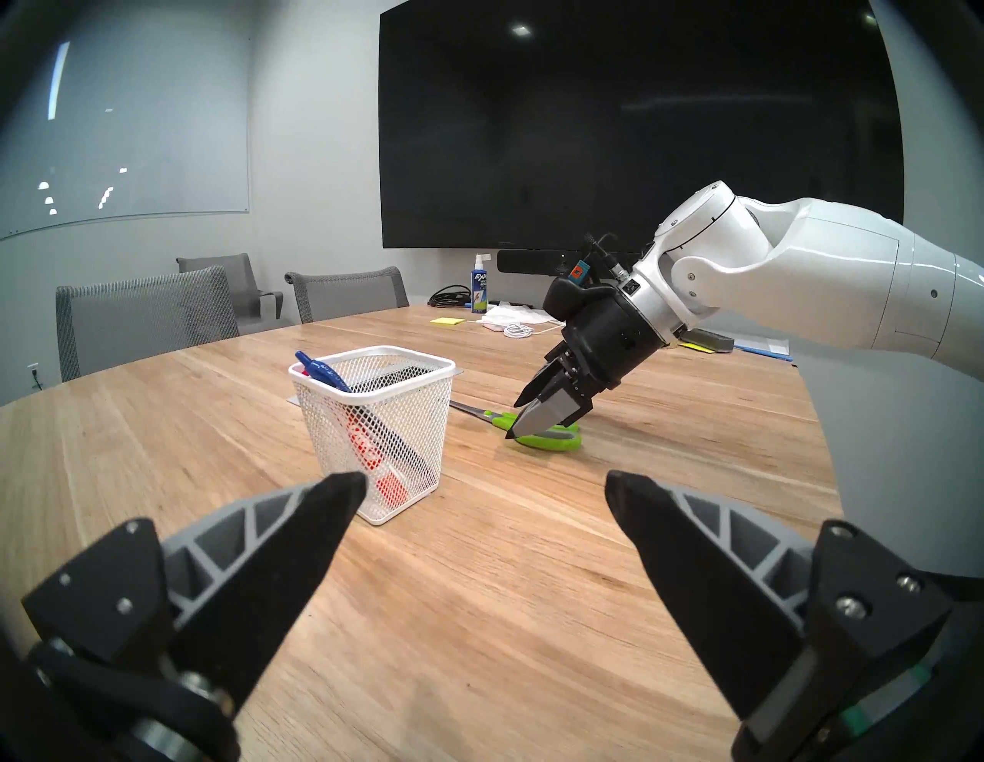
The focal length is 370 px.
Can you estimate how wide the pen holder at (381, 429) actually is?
Approximately 0.107 m.

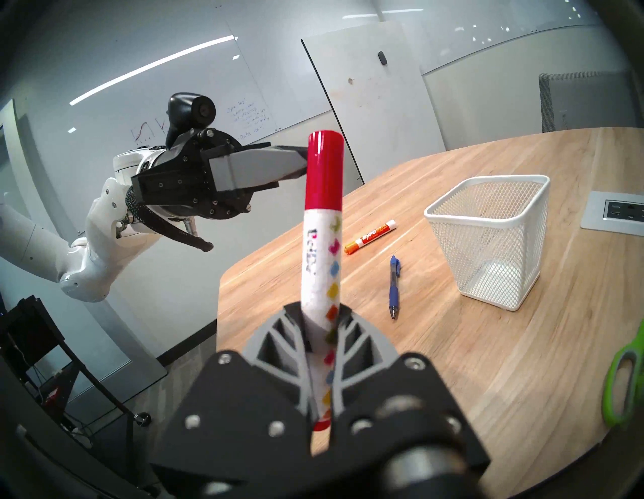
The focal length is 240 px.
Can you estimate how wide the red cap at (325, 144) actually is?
Approximately 0.016 m.

